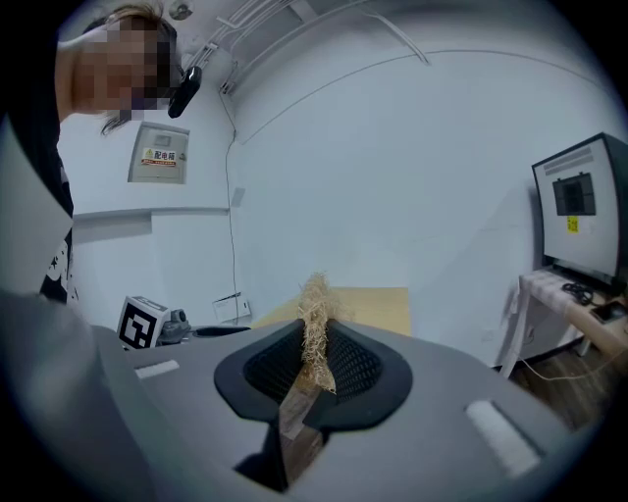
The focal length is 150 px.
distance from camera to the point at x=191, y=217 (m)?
Around 1.004 m.

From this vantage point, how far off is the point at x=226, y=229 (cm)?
Somewhere near 123.7 cm.

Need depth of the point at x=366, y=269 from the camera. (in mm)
Around 808 mm.

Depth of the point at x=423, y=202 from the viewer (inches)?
It's about 24.0 in away.

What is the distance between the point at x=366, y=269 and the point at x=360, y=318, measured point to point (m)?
I'd say 0.342 m.

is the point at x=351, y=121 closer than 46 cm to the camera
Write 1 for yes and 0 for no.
0

